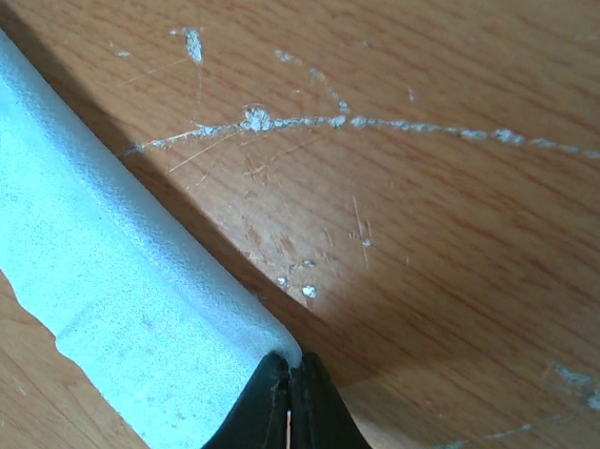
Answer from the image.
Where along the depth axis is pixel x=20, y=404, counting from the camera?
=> Approximately 0.141 m
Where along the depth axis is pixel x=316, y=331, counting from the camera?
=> Approximately 0.093 m
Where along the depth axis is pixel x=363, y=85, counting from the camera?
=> Approximately 0.077 m
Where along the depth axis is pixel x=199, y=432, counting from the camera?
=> Approximately 0.112 m
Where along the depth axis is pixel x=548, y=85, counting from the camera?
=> Approximately 0.067 m
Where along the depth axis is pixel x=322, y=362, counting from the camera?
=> Approximately 0.094 m
